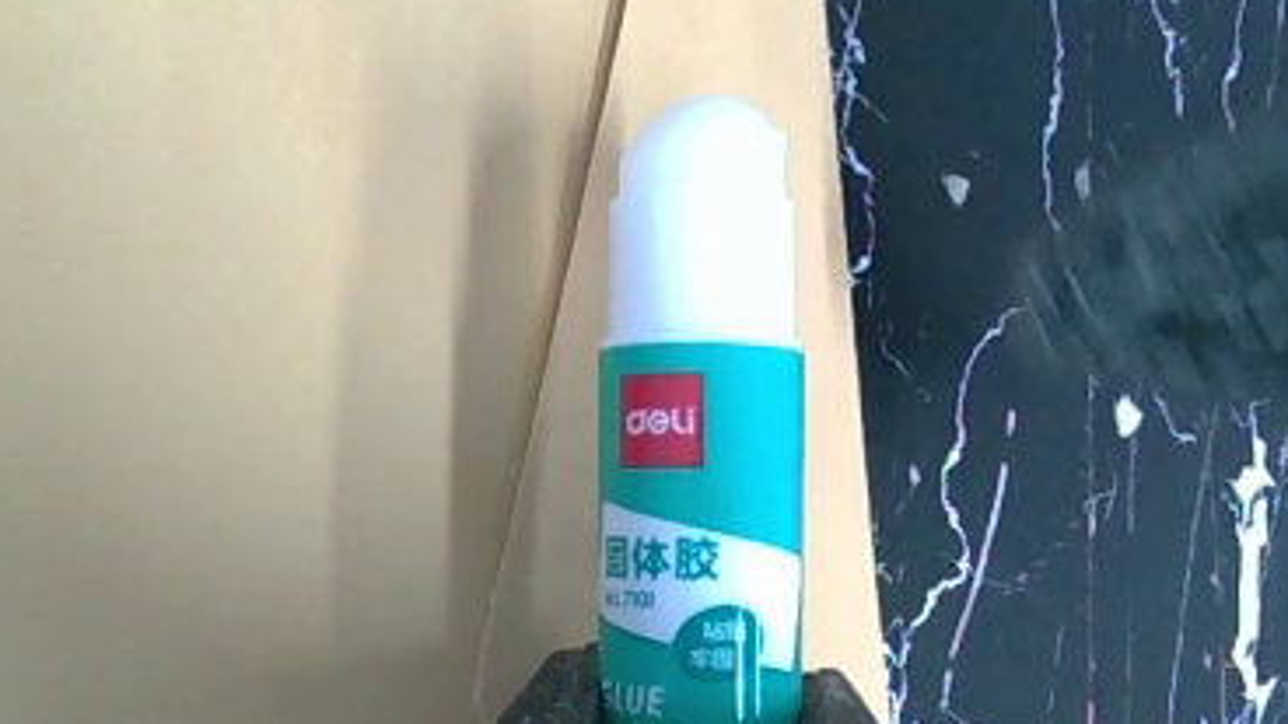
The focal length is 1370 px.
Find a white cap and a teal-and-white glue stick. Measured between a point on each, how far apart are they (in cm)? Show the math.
White cap: at (701, 215), depth ≈ 12.3 cm
Teal-and-white glue stick: at (701, 372), depth ≈ 12.2 cm
Offset in the image plane ≈ 1.4 cm
Depth offset = 12.3 - 12.2 = 0.1 cm
Total distance = √(offset in the image plane² + depth offset²) = √(1.4² + 0.1²) = 1.4 cm
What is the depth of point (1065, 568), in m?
0.204
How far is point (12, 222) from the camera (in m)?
0.118
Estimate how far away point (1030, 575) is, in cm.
19.9
